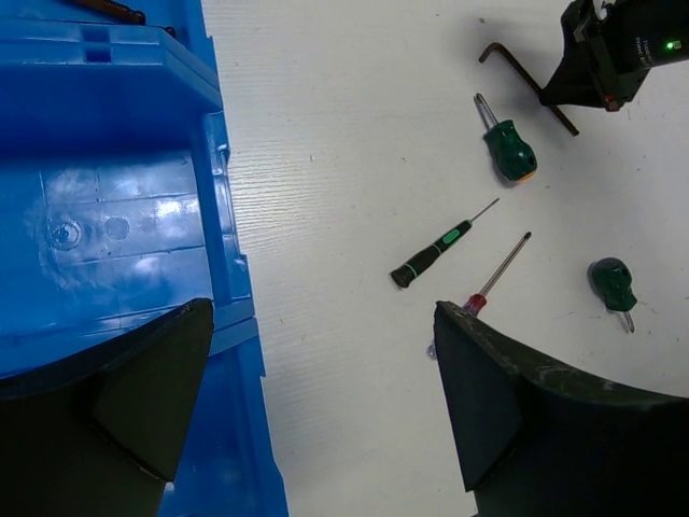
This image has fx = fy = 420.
Prompt: Suppose a camera move to centre the blue bin near column 118, row 232 is too small. Which side of centre will the blue bin near column 118, row 232 still be on, left or right?
Response: Left

Prompt: Would rotating the camera to the left push the blue bin near column 118, row 232 further from the centre of view?
Response: No

